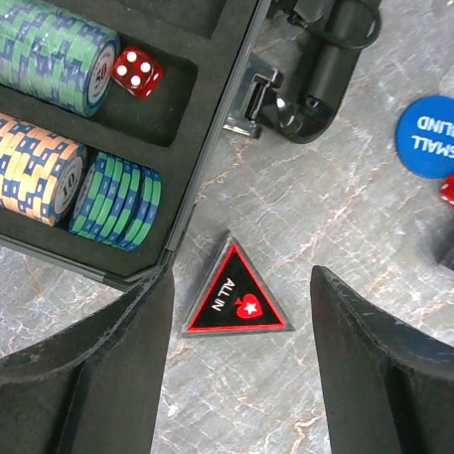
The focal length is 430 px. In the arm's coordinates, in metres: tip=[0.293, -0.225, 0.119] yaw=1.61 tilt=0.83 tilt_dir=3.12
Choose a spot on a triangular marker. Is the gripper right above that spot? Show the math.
Triangular marker: pixel (236, 301)
Going straight down, the gripper lands at: (231, 246)
Error right in the picture ≈ 0.003 m
Error up in the picture ≈ -0.032 m
Picture right, in the arm's axes = (cos(yaw), sin(yaw)) = (cos(1.61), sin(1.61)) = (-0.039, 0.999)
Picture up, in the arm's axes = (-sin(yaw), cos(yaw)) = (-0.999, -0.039)
Move = error right · picture right + error up · picture up = 0.003 · (-0.039, 0.999) + (-0.032) · (-0.999, -0.039) = (0.032, 0.004) m
Goal = tip + move = (0.293, -0.225) + (0.032, 0.004) = (0.325, -0.221) m
Distance to move = √(0.032² + 0.004²) = 0.032 m
Lined up (within 0.02 m)? 0.032 ≥ 0.02, so no
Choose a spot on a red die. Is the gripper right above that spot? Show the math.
Red die: pixel (137, 71)
Going straight down, the gripper lands at: (231, 246)
Error right in the picture ≈ -0.044 m
Error up in the picture ≈ 0.085 m
Picture right, in the arm's axes = (cos(yaw), sin(yaw)) = (cos(1.61), sin(1.61)) = (-0.039, 0.999)
Picture up, in the arm's axes = (-sin(yaw), cos(yaw)) = (-0.999, -0.039)
Move = error right · picture right + error up · picture up = -0.044 · (-0.039, 0.999) + 0.085 · (-0.999, -0.039) = (-0.083, -0.047) m
Goal = tip + move = (0.293, -0.225) + (-0.083, -0.047) = (0.210, -0.272) m
Distance to move = √((-0.083)² + (-0.047)²) = 0.095 m
Lined up (within 0.02 m)? 0.095 ≥ 0.02, so no
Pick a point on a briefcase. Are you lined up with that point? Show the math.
Briefcase: pixel (217, 112)
Going straight down, the gripper lands at: (231, 246)
Error right in the picture ≈ -0.008 m
Error up in the picture ≈ 0.065 m
Picture right, in the arm's axes = (cos(yaw), sin(yaw)) = (cos(1.61), sin(1.61)) = (-0.039, 0.999)
Picture up, in the arm's axes = (-sin(yaw), cos(yaw)) = (-0.999, -0.039)
Move = error right · picture right + error up · picture up = -0.008 · (-0.039, 0.999) + 0.065 · (-0.999, -0.039) = (-0.065, -0.011) m
Goal = tip + move = (0.293, -0.225) + (-0.065, -0.011) = (0.228, -0.236) m
Distance to move = √((-0.065)² + (-0.011)²) = 0.066 m
Lined up (within 0.02 m)? 0.066 ≥ 0.02, so no
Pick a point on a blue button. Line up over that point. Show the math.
Blue button: pixel (434, 138)
Going straight down, the gripper lands at: (231, 246)
Error right in the picture ≈ 0.121 m
Error up in the picture ≈ 0.062 m
Picture right, in the arm's axes = (cos(yaw), sin(yaw)) = (cos(1.61), sin(1.61)) = (-0.039, 0.999)
Picture up, in the arm's axes = (-sin(yaw), cos(yaw)) = (-0.999, -0.039)
Move = error right · picture right + error up · picture up = 0.121 · (-0.039, 0.999) + 0.062 · (-0.999, -0.039) = (-0.067, 0.118) m
Goal = tip + move = (0.293, -0.225) + (-0.067, 0.118) = (0.226, -0.107) m
Distance to move = √((-0.067)² + 0.118²) = 0.136 m
Lined up before the move (within 0.02 m)? 0.136 ≥ 0.02, so no
